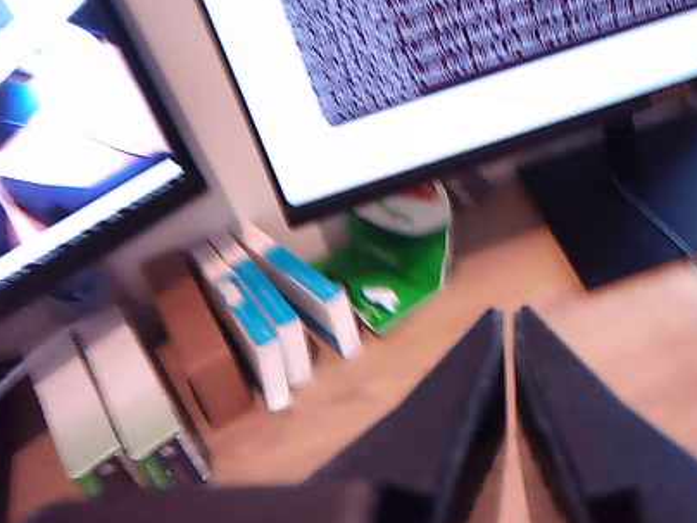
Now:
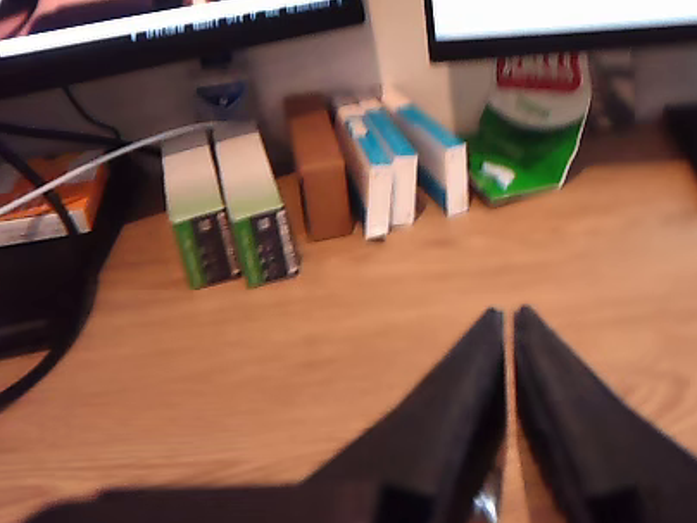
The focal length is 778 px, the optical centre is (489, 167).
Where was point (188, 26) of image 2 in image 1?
[31, 265]
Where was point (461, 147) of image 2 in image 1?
[340, 294]
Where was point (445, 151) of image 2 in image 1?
[326, 303]
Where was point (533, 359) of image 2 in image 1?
on the gripper
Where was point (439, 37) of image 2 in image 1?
[292, 202]
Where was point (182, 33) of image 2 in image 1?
[27, 274]
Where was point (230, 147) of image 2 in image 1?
[102, 353]
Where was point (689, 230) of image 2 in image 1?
[568, 316]
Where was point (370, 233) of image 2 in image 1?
[273, 406]
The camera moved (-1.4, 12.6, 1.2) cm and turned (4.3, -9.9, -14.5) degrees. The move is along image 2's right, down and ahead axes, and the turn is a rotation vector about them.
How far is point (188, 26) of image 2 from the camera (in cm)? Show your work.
In image 1: (31, 265)
Lens distortion: small
Corrected for the turn = (31, 265) rotated by (-4.3, 9.9, 14.5) degrees = (178, 221)
Parallax in y = 221 - 26 = 195 px
Pixels from centre = 221 - 167 = 54 px
Depth = (focal length * move down - pixels from centre * move ahead) / parallax = (778 * 12.6 - 54 * 1.2) / 195 = (9802.8 - 64.8) / 195 = 9738 / 195 = 49.9 cm
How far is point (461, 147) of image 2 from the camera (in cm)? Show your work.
In image 1: (340, 294)
Lens distortion: small
Corrected for the turn = (340, 294) rotated by (-4.3, 9.9, 14.5) degrees = (440, 326)
Parallax in y = 326 - 147 = 179 px
Pixels from centre = 326 - 167 = 159 px
Depth = (focal length * move down - pixels from centre * move ahead) / parallax = (778 * 12.6 - 159 * 1.2) / 179 = (9802.8 - 190.8) / 179 = 9612 / 179 = 53.7 cm
